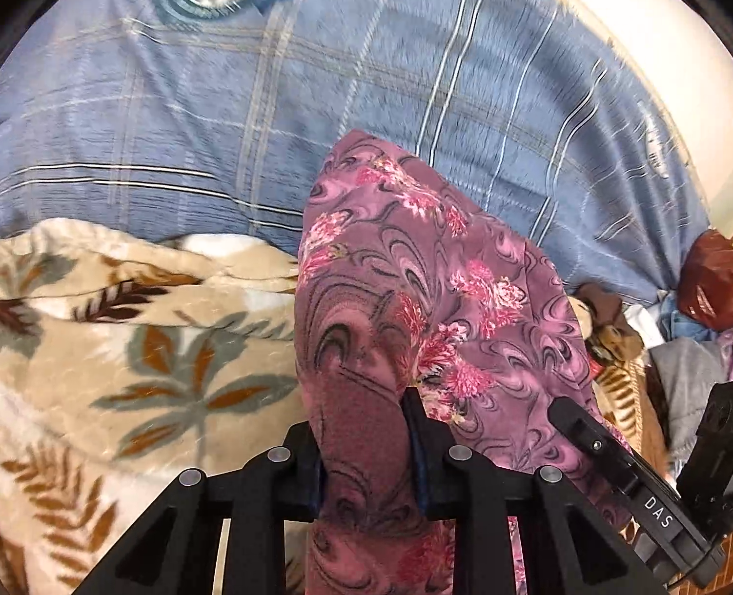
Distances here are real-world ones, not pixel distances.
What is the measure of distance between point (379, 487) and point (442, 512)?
21 mm

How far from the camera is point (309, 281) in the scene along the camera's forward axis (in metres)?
0.109

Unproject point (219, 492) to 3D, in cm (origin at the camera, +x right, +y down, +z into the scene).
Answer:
(-3.9, 5.1, 6.0)

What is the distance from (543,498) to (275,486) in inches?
2.67

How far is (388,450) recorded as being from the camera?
79 mm

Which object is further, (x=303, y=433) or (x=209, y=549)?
(x=303, y=433)

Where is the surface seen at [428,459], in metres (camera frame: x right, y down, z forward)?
(0.017, 0.044, 0.073)

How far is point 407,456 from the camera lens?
80mm

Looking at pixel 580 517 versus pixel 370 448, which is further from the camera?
pixel 370 448

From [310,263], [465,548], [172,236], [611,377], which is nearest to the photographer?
[465,548]

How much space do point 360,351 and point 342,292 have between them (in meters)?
0.023

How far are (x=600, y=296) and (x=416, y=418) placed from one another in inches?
18.83

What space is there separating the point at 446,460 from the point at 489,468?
0.040 feet

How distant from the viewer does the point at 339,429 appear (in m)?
0.079

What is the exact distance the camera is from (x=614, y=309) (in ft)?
1.269

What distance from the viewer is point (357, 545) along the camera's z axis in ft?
0.226

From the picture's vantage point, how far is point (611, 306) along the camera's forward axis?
38.7cm

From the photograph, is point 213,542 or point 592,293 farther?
point 592,293

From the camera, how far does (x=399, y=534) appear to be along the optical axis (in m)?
0.071

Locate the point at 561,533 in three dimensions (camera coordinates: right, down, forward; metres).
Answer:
(0.043, 0.051, 0.039)

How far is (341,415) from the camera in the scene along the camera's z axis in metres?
0.081

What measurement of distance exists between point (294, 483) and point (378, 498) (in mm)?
25

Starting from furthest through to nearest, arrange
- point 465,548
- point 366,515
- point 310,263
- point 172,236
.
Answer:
point 172,236 > point 310,263 > point 366,515 > point 465,548
